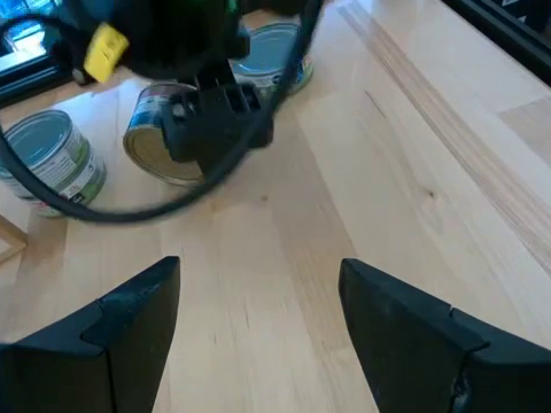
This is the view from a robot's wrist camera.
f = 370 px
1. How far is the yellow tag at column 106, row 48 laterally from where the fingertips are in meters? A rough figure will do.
Left by 0.07 metres
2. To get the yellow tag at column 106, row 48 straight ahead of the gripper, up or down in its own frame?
Up
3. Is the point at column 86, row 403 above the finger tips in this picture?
No
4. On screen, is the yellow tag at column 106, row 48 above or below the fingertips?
Above
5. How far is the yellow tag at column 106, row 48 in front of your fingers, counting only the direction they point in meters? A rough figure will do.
0.12 metres
